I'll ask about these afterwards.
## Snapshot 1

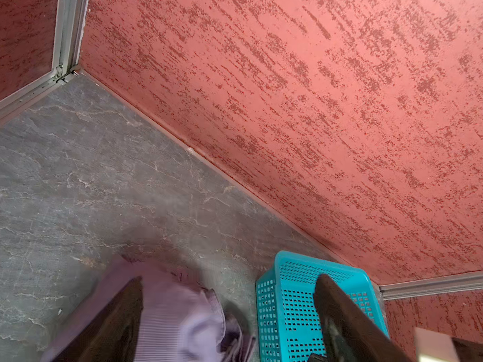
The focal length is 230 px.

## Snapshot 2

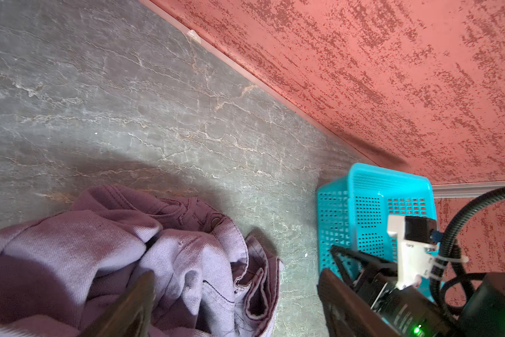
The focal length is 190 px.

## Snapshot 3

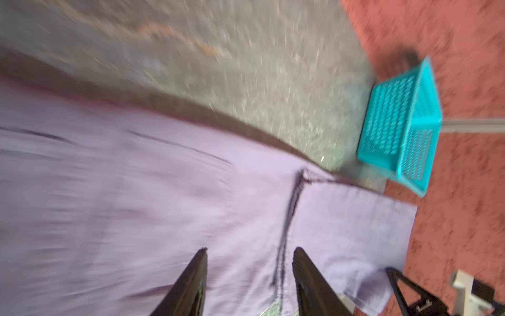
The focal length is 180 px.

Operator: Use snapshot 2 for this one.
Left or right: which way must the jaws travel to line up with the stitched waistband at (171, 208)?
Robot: Left, as far as I can tell.
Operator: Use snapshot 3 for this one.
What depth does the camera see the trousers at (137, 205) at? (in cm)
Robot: It's about 16.8 cm away.
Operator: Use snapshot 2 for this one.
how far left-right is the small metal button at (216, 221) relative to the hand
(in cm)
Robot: 2.7 cm left, more or less.
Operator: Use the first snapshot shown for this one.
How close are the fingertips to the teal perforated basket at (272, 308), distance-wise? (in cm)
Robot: It's 44.5 cm.
